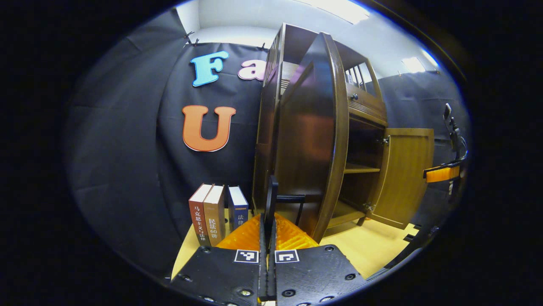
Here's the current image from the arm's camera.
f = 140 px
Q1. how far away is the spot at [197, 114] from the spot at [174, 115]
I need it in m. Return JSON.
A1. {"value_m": 0.142}

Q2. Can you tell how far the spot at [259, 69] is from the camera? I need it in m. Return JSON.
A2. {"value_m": 0.724}

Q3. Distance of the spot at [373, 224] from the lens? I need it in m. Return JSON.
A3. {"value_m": 0.492}

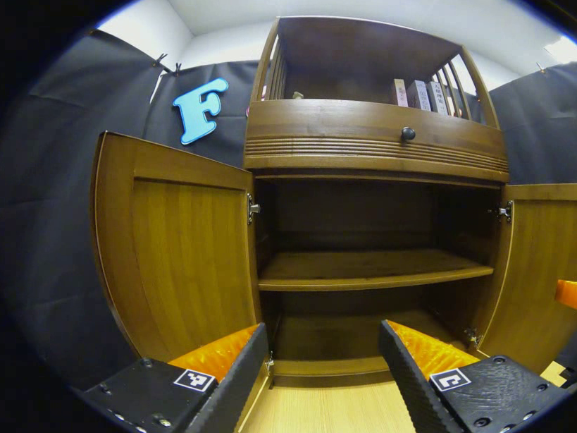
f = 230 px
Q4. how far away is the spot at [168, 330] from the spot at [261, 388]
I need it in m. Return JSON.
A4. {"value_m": 0.407}

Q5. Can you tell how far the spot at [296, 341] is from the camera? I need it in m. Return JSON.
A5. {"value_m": 0.552}

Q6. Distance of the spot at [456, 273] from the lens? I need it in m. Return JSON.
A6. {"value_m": 0.348}

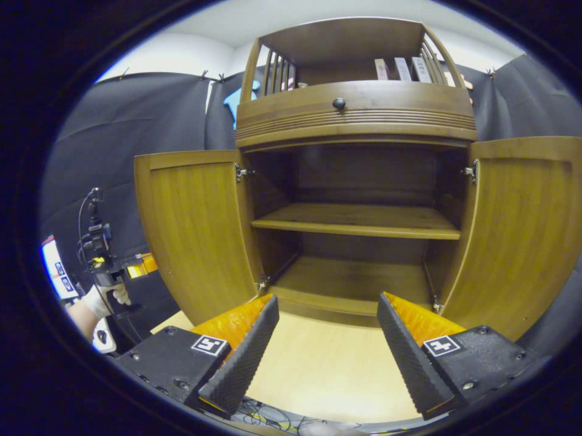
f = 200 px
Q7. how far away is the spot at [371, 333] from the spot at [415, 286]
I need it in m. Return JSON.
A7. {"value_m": 0.255}

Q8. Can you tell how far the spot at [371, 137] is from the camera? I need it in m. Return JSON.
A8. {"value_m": 0.340}

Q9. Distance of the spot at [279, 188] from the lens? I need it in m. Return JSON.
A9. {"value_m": 0.712}

